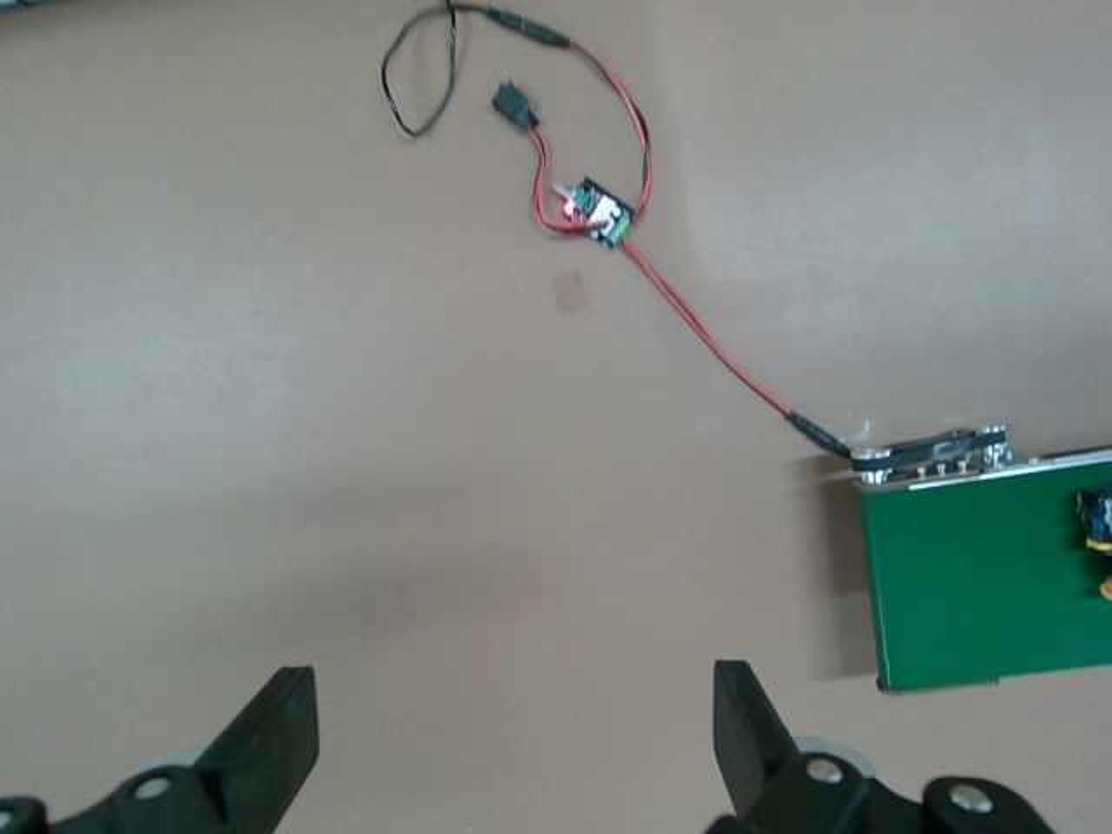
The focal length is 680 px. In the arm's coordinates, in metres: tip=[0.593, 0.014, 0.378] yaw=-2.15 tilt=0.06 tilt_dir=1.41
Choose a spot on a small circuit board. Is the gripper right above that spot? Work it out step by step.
Small circuit board: at (593, 207)
Spot straight below the gripper: (573, 448)
Error right in the image ≈ 0.018 m
Error up in the image ≈ 0.188 m
Image right, in the arm's axes = (cos(yaw), sin(yaw)) = (cos(-2.15), sin(-2.15)) = (-0.547, -0.837)
Image up, in the arm's axes = (-sin(yaw), cos(yaw)) = (0.837, -0.547)
Move = error right × image right + error up × image up = 0.018 × (-0.547, -0.837) + 0.188 × (0.837, -0.547) = (0.148, -0.118) m
Goal = tip + move = (0.593, 0.014) + (0.148, -0.118) = (0.741, -0.104) m
Length of the move = √(0.148² + (-0.118)²) = 0.189 m
Lined up (within 0.02 m)? 0.189 ≥ 0.02, so no
